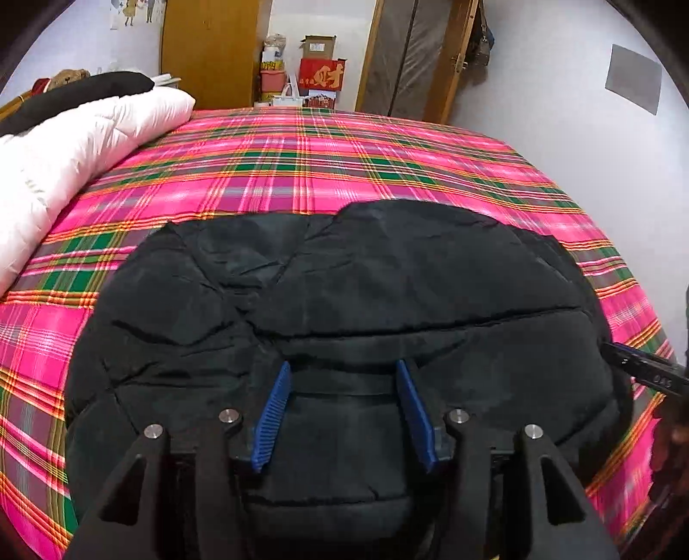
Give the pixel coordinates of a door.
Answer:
[414,56]

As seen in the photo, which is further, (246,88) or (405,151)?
(246,88)

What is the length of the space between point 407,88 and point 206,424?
10.436 feet

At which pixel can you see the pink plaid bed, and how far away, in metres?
[302,172], 0.431 metres

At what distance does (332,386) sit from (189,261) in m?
0.115

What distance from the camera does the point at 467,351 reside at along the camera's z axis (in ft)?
0.388

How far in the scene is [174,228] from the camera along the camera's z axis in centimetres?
17.0

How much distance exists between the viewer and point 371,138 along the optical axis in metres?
0.639

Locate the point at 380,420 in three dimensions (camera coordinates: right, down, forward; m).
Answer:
(0.016, 0.050, 0.096)

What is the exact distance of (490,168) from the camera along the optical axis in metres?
0.634

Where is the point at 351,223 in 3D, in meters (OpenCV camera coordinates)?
(0.007, -0.048, 0.174)

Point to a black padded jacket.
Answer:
(366, 276)

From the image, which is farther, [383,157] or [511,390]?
[383,157]

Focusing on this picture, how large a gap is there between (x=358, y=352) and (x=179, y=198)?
38.9 cm

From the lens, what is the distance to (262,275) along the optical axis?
14.5 centimetres

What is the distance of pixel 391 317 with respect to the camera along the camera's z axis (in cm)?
12.4

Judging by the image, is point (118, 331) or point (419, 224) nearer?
point (118, 331)

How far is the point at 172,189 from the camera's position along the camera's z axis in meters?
0.359

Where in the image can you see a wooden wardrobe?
(211,48)

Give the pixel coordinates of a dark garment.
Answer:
(86, 91)

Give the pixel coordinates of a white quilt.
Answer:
(73,147)

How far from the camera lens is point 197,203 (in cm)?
33.3

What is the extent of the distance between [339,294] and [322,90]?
2504 mm
